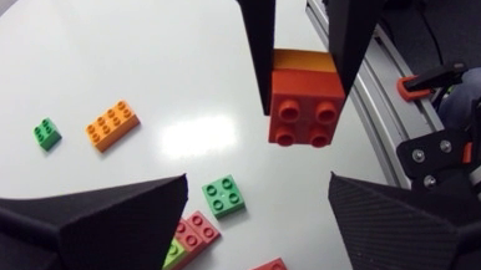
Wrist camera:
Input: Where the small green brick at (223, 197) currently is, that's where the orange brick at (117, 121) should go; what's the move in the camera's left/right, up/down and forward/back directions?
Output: 12.9 cm to the right, 6.7 cm down, 4.7 cm back
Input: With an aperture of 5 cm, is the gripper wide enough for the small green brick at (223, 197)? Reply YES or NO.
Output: YES
